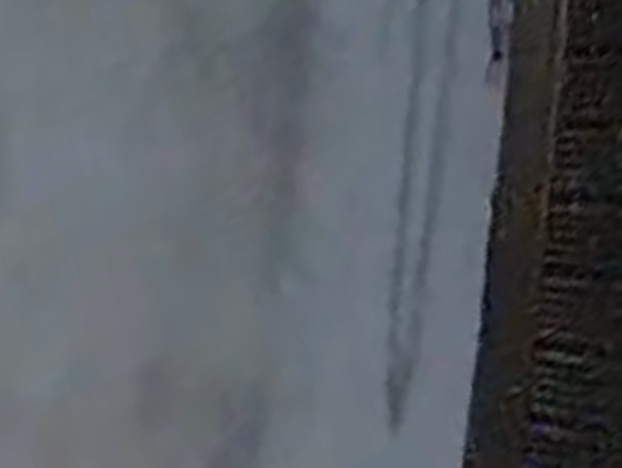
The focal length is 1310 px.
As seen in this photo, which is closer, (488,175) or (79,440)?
(79,440)

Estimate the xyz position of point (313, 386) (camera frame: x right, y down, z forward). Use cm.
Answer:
(0.3, 15.9, 136.7)

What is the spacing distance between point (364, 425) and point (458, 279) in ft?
0.586

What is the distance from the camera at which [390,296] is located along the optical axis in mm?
1393

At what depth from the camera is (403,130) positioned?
1438 millimetres

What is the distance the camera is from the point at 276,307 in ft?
4.461

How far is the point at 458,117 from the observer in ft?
4.601

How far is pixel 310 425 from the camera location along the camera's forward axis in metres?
1.372

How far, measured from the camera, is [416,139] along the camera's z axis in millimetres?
1437

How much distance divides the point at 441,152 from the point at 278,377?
0.982 feet

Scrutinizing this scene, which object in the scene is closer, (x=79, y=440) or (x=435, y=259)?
(x=79, y=440)

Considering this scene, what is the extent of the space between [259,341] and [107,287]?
0.677 ft

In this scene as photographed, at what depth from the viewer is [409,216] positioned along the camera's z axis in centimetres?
141.0

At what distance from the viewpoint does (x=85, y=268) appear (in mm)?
1218

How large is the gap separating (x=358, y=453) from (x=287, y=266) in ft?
0.678

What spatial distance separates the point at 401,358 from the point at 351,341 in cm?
5.6

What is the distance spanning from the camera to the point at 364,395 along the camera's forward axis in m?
1.351

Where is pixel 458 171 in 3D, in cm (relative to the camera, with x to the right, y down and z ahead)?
(15.5, -6.5, 141.9)

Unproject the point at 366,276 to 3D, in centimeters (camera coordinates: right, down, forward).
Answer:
(5.7, 4.4, 137.1)

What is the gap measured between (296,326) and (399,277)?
4.68 inches
